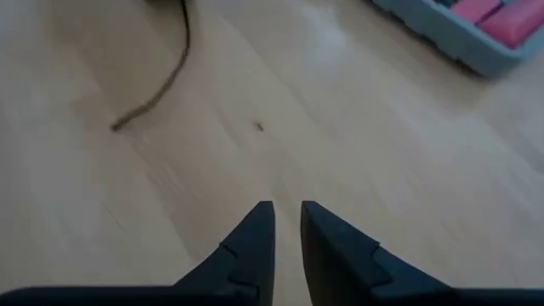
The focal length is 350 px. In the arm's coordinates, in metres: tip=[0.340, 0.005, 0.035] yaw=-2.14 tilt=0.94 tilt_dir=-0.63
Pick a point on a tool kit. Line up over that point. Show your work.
Tool kit: pixel (489, 9)
Spot straight below the gripper: (273, 254)
Offset right in the picture ≈ 0.139 m
Offset up in the picture ≈ 0.153 m
Picture right, in the arm's axes = (cos(yaw), sin(yaw)) = (cos(-2.14), sin(-2.14)) = (-0.539, -0.842)
Picture up, in the arm's axes = (-sin(yaw), cos(yaw)) = (0.842, -0.539)
Move = offset right · picture right + offset up · picture up = 0.139 · (-0.539, -0.842) + 0.153 · (0.842, -0.539) = (0.054, -0.200) m
Target = tip + move = (0.340, 0.005) + (0.054, -0.200) = (0.394, -0.195) m
Distance to move = √(0.054² + (-0.200)²) = 0.207 m
Lined up before moving (within 0.02 m)? 0.207 ≥ 0.02, so no
